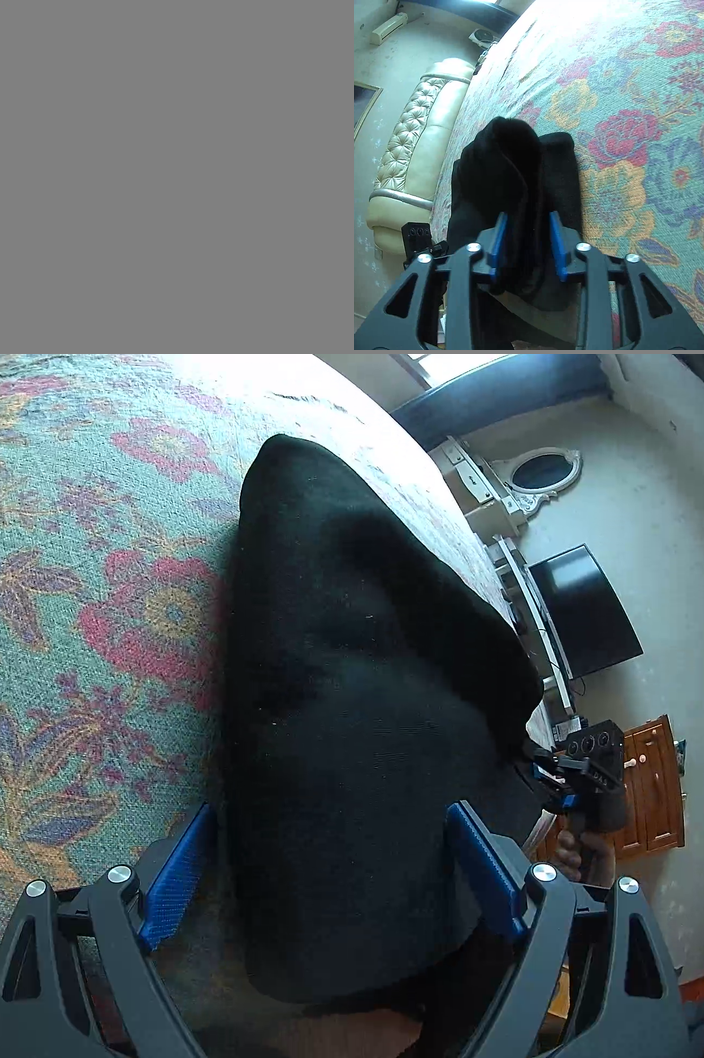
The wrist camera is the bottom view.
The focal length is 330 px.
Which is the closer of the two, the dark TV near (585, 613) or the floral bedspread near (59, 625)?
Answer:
The floral bedspread is closer to the camera.
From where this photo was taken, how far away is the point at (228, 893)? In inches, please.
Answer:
Its depth is about 3.6 in.
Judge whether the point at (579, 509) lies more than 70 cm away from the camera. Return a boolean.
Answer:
true
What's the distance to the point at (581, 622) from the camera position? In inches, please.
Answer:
Looks like 60.5 in.
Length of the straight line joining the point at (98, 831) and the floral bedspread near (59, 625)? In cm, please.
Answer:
Looks like 6.5 cm.
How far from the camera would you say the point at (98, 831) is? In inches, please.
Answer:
I'd estimate 2.6 in.
